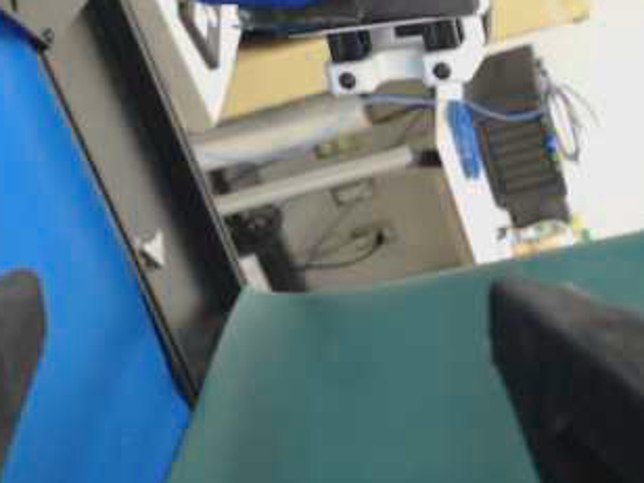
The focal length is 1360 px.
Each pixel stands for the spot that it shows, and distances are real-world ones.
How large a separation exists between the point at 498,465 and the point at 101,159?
0.302m

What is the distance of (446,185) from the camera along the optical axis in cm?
262.9

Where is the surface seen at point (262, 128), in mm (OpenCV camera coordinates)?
(-126, -239, 2871)

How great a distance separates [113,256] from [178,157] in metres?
0.143

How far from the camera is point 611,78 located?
2928 millimetres

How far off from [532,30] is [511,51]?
76mm

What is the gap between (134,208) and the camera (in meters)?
0.875

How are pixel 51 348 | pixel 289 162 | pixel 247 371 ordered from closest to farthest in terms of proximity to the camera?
1. pixel 51 348
2. pixel 247 371
3. pixel 289 162

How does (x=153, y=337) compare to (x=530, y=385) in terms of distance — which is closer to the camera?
(x=530, y=385)

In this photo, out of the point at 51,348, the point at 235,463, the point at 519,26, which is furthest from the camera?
the point at 519,26

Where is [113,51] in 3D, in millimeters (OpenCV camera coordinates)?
(-138, -126, 898)

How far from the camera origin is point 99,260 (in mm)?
800

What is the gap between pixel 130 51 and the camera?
0.910 m

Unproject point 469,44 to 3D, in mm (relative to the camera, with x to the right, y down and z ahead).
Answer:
(42, -56, 387)

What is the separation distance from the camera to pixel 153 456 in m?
0.814

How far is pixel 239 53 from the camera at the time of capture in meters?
2.748

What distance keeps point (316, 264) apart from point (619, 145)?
0.890 meters

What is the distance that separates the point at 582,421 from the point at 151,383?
71.9 cm

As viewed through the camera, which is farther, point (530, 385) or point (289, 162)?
point (289, 162)

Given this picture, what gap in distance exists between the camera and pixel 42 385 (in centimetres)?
70.5

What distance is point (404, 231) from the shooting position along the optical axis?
3500 millimetres

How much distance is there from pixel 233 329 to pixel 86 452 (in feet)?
0.820

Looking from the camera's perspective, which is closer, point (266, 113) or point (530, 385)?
point (530, 385)
